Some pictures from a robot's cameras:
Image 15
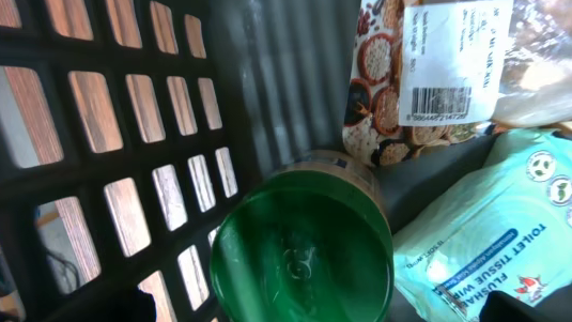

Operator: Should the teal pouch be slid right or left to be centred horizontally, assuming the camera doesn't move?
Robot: Left
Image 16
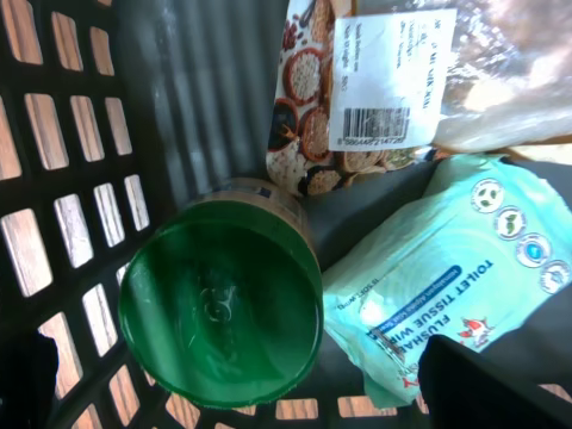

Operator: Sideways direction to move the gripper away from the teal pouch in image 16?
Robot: Left
